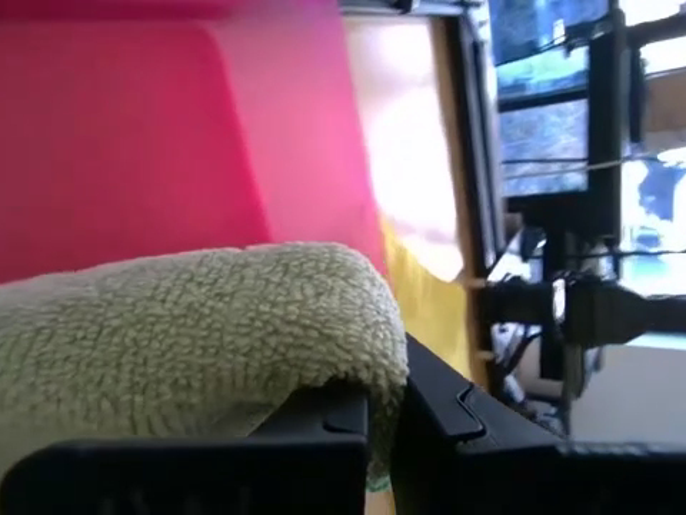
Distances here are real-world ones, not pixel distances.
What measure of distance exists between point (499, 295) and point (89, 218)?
51.7 cm

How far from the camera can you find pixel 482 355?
0.602 meters

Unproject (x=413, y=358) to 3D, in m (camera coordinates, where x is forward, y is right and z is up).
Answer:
(0.082, 0.012, -0.018)

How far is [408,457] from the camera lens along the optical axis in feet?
0.236

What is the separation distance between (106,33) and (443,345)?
393mm

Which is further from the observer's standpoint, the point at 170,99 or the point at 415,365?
the point at 170,99

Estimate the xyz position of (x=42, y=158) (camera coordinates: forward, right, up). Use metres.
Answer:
(0.165, -0.110, 0.036)

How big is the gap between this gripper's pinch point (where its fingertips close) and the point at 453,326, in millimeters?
400

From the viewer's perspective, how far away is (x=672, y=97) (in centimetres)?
101.4

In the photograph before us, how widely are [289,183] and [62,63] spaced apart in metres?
0.136

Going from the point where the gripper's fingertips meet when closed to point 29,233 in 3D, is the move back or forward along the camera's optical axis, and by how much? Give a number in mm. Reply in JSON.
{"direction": "forward", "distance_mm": 52}

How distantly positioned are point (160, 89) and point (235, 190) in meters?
0.062

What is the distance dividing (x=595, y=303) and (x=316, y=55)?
432 mm

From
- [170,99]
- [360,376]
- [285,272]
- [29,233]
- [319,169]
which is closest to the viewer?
[360,376]

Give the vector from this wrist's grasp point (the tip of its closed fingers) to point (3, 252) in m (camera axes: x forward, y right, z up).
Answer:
(0.046, -0.124, 0.022)

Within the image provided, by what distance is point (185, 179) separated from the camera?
0.218 meters

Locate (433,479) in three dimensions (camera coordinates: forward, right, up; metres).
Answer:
(0.061, 0.012, -0.029)

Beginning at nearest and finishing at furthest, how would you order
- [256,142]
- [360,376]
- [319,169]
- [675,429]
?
1. [360,376]
2. [256,142]
3. [319,169]
4. [675,429]

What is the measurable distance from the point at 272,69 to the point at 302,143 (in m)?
0.047

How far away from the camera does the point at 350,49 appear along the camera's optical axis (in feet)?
1.109

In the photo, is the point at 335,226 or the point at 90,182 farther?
the point at 335,226

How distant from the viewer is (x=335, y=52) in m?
0.321

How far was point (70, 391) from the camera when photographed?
0.081 meters

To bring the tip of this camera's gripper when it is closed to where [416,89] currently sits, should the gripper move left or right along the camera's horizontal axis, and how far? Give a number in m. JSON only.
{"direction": "right", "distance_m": 0.062}

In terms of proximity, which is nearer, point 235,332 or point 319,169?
point 235,332

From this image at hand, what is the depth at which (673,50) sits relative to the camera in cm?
89.2

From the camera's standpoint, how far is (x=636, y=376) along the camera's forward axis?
108.68 inches
